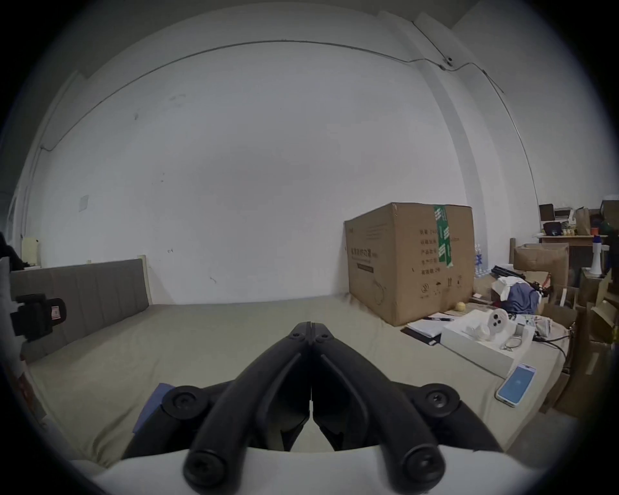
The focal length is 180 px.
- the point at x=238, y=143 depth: 1143 mm
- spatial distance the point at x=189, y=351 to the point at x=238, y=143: 1314 mm
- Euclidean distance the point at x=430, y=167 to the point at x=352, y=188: 887 mm
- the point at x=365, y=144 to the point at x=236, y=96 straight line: 1180 mm
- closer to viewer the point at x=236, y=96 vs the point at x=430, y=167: the point at x=236, y=96
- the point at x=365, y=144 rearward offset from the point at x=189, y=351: 771 mm
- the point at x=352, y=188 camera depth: 1256 mm
